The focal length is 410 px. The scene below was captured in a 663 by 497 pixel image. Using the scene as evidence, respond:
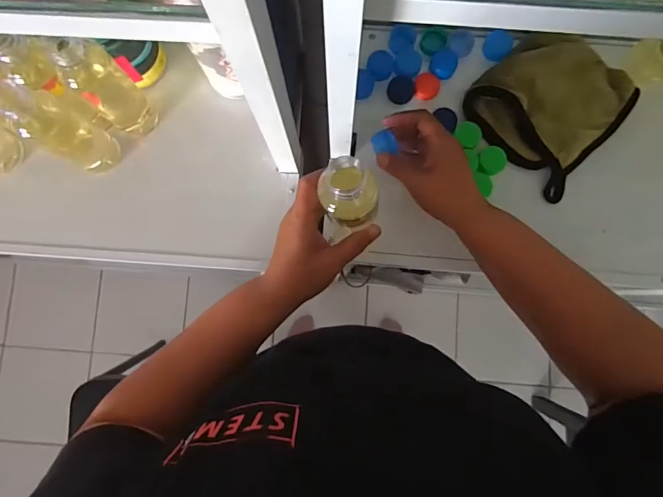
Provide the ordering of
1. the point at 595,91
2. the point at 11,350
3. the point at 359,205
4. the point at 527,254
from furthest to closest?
the point at 11,350, the point at 595,91, the point at 527,254, the point at 359,205

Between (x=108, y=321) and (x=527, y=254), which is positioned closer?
(x=527, y=254)

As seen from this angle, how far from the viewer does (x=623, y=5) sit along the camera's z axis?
0.26m

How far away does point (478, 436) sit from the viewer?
0.43 metres

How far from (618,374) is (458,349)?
95.0 centimetres

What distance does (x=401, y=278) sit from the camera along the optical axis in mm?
1091

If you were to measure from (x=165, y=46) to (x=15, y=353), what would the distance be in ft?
4.04

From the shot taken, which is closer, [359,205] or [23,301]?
[359,205]

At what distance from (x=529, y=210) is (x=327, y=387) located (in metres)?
0.32

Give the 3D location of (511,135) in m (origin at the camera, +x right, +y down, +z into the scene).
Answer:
(0.207, -0.131, 0.471)

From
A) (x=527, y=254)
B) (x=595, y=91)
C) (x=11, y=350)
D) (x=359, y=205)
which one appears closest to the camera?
(x=359, y=205)

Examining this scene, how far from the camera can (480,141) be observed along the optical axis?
1.557ft

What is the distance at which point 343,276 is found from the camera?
1.08 metres

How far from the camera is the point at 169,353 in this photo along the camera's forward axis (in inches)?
15.29

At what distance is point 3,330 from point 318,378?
1.25 meters

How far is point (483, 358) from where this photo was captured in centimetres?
124.1

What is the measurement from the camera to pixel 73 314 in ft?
4.33

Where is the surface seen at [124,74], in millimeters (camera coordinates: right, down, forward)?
(-227, -190, 443)

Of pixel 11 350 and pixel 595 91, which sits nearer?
pixel 595 91

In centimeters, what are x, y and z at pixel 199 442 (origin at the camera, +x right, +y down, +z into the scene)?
(-8.0, 11.7, 24.5)

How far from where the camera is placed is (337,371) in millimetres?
478

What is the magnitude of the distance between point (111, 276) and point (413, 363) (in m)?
1.15

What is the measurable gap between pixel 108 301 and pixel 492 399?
1248 mm
